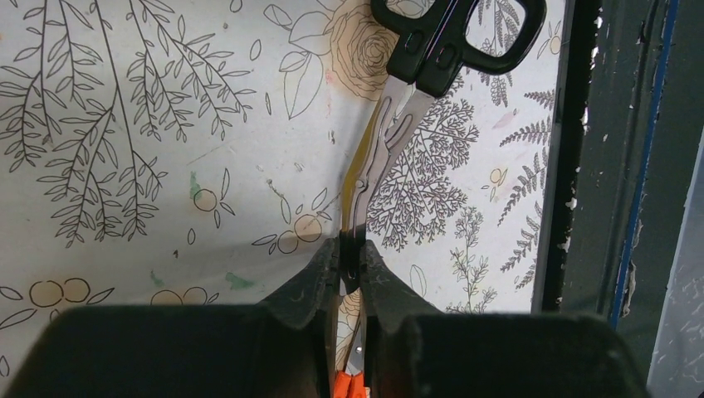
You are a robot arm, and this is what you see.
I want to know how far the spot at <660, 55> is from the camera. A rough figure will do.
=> around 8in
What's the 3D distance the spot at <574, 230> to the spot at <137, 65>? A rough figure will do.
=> around 9in
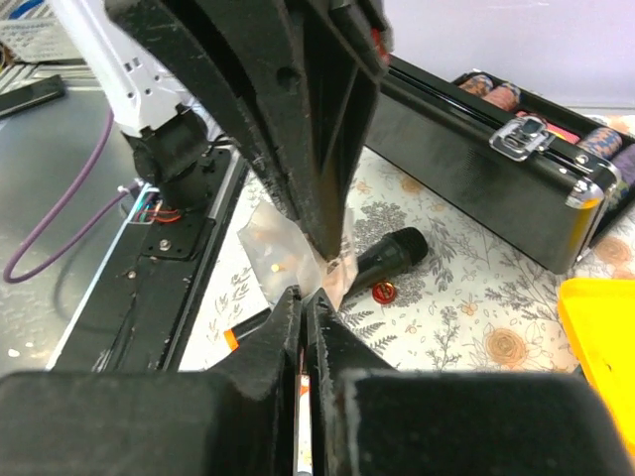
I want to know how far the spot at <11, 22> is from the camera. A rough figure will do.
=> around 32in
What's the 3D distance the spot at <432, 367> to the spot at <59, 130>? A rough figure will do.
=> around 28in
